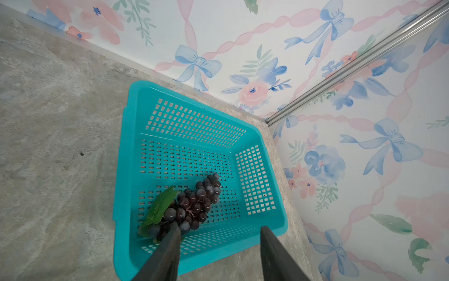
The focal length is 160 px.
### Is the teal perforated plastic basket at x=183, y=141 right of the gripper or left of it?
left

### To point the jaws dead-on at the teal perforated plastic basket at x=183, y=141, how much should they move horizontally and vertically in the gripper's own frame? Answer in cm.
9.3 to the left, 8.1 down

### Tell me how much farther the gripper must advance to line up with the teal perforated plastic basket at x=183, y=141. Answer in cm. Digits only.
28.4

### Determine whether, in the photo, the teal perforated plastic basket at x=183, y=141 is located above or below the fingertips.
above

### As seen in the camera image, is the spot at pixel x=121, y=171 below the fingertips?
no

